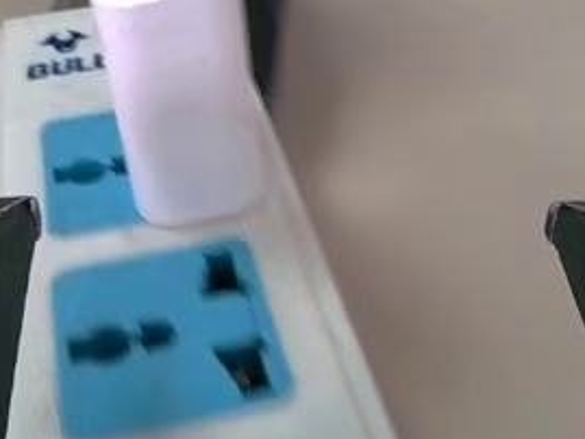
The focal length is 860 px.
(1) The spot at pixel (75, 114) and the spot at pixel (329, 309): which of them is farther from the lens? Answer in JSON.
Solution: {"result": "spot at pixel (75, 114)"}
(2) How far from the camera would you say the spot at pixel (133, 211) is (cm)? Answer in JSON.
Solution: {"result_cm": 16.4}
(3) Where along the depth axis is the white charger at (170, 48), counting from the camera (cm)? Answer in JSON.
Solution: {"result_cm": 13.8}
(4) Can you tell how far the spot at pixel (394, 203) is from the camera (cm)? Answer in JSON.
Solution: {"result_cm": 20.9}
(5) Is the distance from the camera to the spot at pixel (392, 94) smaller than the distance from the camera to the spot at pixel (251, 394)? Answer in JSON.
Solution: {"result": false}
